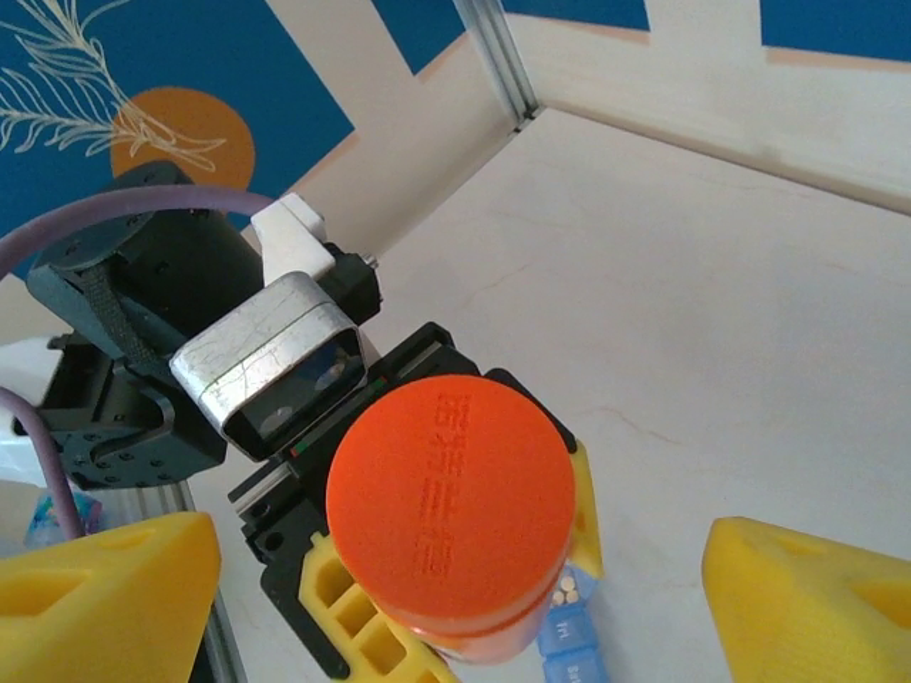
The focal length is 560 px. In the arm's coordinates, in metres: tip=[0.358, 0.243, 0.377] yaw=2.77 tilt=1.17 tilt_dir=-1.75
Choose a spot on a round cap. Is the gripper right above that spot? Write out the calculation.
Round cap: pixel (453, 490)
Spot straight below the gripper: (483, 557)
Offset right in the image ≈ -0.004 m
Offset up in the image ≈ 0.013 m
Image right, in the arm's axes = (cos(yaw), sin(yaw)) = (cos(2.77), sin(2.77)) = (-0.932, 0.363)
Image up, in the arm's axes = (-sin(yaw), cos(yaw)) = (-0.363, -0.932)
Move = offset right * image right + offset up * image up = -0.004 * (-0.932, 0.363) + 0.013 * (-0.363, -0.932) = (-0.001, -0.014) m
Target = tip + move = (0.358, 0.243) + (-0.001, -0.014) = (0.357, 0.229) m
Length of the move = sqrt((-0.001)^2 + (-0.014)^2) = 0.014 m
Lined up (within 0.02 m)? 0.014 < 0.02, so yes
